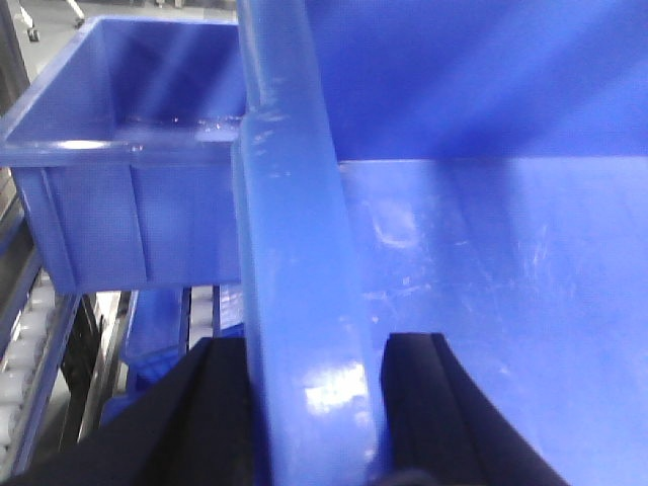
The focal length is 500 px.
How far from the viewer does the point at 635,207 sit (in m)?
0.330

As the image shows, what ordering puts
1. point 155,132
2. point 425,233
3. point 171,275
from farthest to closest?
point 155,132 → point 171,275 → point 425,233

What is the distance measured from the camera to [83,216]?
0.449 meters

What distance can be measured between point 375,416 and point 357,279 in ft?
0.095

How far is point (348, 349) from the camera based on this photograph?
0.100 metres

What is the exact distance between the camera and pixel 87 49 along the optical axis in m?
0.673

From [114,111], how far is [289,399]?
78.7 centimetres

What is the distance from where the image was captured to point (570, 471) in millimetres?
241

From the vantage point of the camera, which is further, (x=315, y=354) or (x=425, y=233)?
(x=425, y=233)

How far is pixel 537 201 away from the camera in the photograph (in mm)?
328

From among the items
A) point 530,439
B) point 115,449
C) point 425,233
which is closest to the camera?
point 115,449

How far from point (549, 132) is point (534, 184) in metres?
0.035

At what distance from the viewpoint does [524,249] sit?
31.1 cm

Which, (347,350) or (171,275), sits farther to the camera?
(171,275)

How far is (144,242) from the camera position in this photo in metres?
0.483

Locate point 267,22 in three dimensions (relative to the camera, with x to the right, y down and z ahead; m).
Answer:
(-0.017, -0.074, 0.188)

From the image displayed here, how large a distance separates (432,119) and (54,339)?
1.487 ft

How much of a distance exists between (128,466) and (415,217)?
267 mm

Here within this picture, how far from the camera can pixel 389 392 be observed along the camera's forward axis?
9.6 cm

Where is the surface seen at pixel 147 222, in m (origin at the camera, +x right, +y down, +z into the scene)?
(-0.152, 0.002, 0.464)

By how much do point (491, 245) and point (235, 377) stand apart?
0.248 meters

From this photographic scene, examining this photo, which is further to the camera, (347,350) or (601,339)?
(601,339)

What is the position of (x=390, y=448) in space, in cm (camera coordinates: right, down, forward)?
(1.4, 4.0, 8.8)
